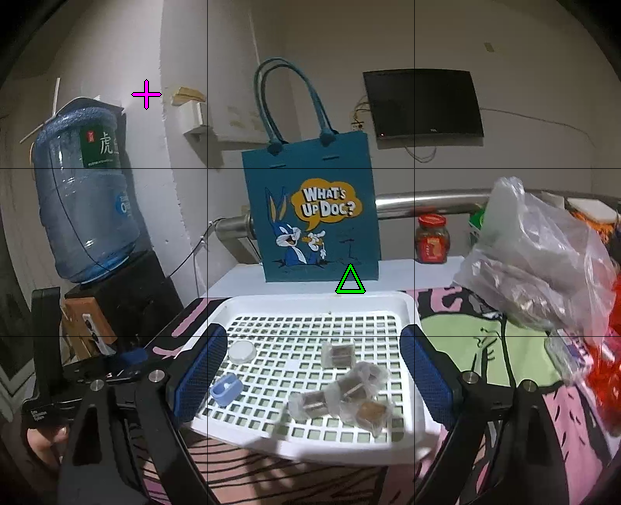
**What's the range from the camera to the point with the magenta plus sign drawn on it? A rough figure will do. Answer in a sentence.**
It's roughly 0.38 m from the lens.

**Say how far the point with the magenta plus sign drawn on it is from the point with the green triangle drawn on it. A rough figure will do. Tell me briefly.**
Roughly 0.69 m.

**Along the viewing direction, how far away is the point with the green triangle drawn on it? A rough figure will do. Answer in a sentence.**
It's roughly 0.49 m from the lens.

